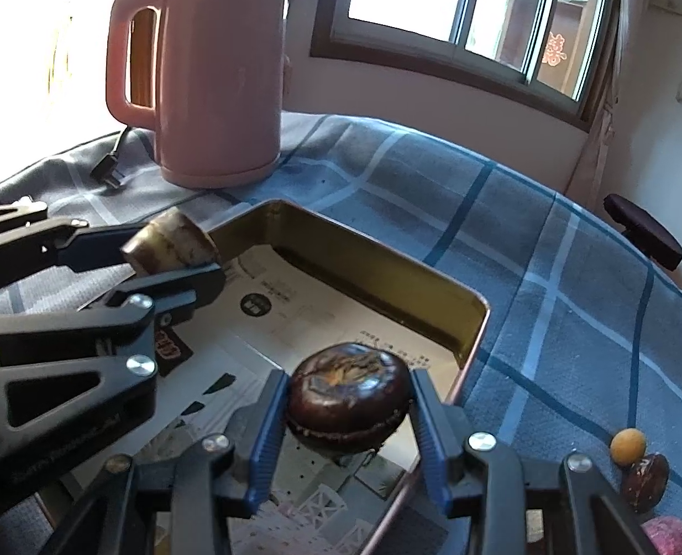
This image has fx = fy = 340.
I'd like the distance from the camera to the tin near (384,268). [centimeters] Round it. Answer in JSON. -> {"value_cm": 20}
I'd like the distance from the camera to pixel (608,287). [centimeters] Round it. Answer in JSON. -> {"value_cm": 24}
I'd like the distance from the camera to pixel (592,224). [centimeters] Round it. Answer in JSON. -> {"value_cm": 27}
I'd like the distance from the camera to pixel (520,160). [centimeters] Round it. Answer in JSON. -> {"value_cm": 159}
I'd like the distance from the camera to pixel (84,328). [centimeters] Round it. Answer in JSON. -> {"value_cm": 7}
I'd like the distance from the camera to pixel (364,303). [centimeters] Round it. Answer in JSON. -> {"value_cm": 21}
